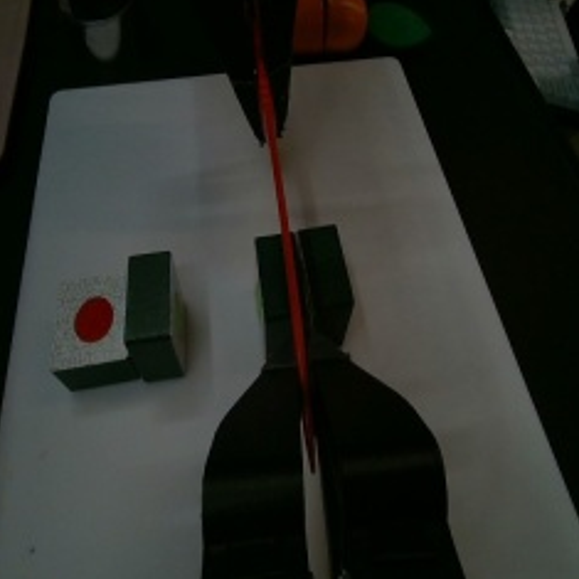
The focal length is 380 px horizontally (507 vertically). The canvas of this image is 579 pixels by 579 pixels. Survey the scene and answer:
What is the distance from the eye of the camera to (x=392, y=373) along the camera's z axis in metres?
0.216

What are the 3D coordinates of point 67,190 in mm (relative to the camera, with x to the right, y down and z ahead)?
(-151, -50, 259)

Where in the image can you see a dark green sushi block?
(306,294)

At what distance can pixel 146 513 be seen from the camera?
18.2 cm

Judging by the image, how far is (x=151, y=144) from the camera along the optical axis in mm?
280

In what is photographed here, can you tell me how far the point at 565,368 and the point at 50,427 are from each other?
293 mm

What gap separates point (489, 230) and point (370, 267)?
0.092 meters

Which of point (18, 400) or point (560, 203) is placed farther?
point (560, 203)

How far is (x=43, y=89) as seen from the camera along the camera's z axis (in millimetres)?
301

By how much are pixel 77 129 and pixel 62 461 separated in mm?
184

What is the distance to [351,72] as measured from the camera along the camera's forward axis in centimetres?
32.1

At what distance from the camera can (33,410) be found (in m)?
0.200

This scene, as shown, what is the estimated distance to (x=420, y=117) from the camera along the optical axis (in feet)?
1.000

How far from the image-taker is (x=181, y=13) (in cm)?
34.8

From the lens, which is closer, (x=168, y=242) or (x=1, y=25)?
(x=168, y=242)

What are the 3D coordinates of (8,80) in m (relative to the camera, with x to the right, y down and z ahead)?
(-0.215, -0.120, 0.293)

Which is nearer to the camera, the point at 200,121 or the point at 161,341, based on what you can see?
the point at 161,341

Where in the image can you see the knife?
(279,176)

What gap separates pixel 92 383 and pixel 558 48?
2.646 feet
